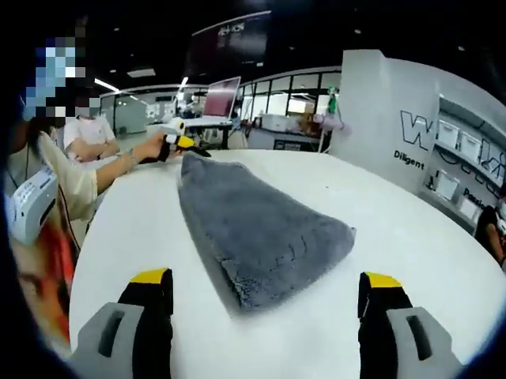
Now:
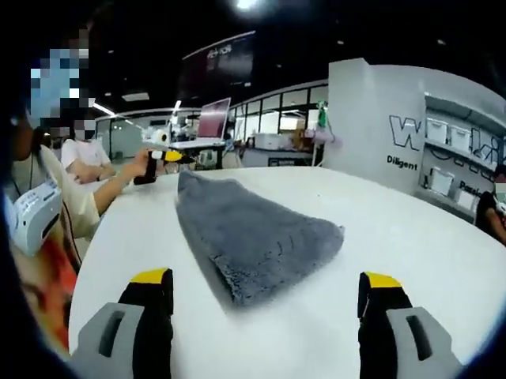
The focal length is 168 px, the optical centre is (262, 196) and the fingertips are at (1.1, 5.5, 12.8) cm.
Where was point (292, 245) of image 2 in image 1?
[305, 249]
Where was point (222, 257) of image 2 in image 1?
[231, 261]
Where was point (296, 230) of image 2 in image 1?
[308, 229]
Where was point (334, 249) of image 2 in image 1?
[344, 252]
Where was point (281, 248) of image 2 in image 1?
[293, 252]
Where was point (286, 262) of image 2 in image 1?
[298, 268]
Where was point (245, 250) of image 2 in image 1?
[253, 250]
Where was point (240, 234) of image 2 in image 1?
[247, 230]
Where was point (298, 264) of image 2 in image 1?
[309, 269]
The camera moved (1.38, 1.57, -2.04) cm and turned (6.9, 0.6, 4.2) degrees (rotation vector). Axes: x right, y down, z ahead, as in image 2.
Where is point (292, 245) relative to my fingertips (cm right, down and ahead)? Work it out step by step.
In image 1: (305, 249)
Lens distortion: small
Corrected for the turn = (305, 249) rotated by (-6.9, -0.6, -4.2) degrees = (310, 269)
Parallax in y = 269 - 245 = 24 px
Pixels from centre = 269 - 196 = 73 px
Depth = (focal length · move down - pixels from centre · move ahead) / parallax = (168 · 1.57 - 73 · (-2.04)) / 24 = (263.76 - (-148.92)) / 24 = 412.68 / 24 = 17.2 cm
Right of the camera ≈ 3.2 cm
Down from the camera ≈ 5.3 cm
Offset = (right, down, depth) - fingertips = (3.2, 5.3, 17.2) - (1.1, 5.5, 12.8) = (2.1, -0.2, 4.4) cm
Between the fingers? no
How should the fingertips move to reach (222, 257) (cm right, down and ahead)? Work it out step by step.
In image 1: (231, 261)
Lens distortion: small
Corrected for the turn = (231, 261) rotated by (-6.9, -0.6, -4.2) degrees = (233, 288)
Parallax in y = 288 - 257 = 31 px
Pixels from centre = 288 - 196 = 92 px
Depth = (focal length · move down - pixels from centre · move ahead) / parallax = (168 · 1.57 - 92 · (-2.04)) / 31 = (263.76 - (-187.68)) / 31 = 451.44 / 31 = 14.6 cm
Right of the camera ≈ -3.7 cm
Down from the camera ≈ 5.6 cm
Offset = (right, down, depth) - fingertips = (-3.7, 5.6, 14.6) - (1.1, 5.5, 12.8) = (-4.8, 0.1, 1.8) cm
Between the fingers? no
